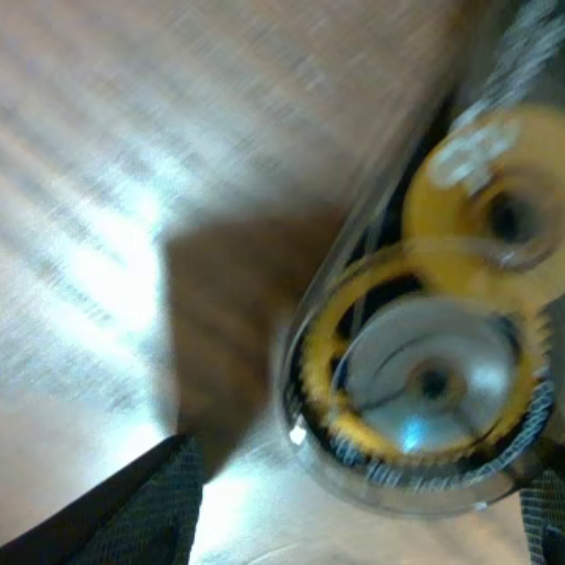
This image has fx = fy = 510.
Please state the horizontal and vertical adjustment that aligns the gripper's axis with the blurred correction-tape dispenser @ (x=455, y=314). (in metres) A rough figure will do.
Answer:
0.02 meters to the right, then 0.03 meters up
